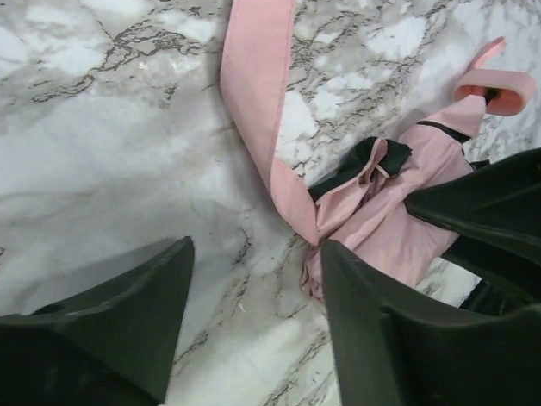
viewer distance to the umbrella at (401, 211): 20.3 cm.
the small pink handle at (500, 89) depth (from camera): 25.5 cm.
the strap at (258, 81) depth from viewpoint: 14.7 cm.
true distance the small pink handle at (500, 89) to the umbrella at (401, 211): 14.4 cm.
straight-line distance the strap at (258, 81) to pixel (508, 121): 38.4 cm.
pixel (208, 231) camera distance: 16.1 cm.
pixel (208, 231) ↔ pixel (278, 392) distance: 12.1 cm.
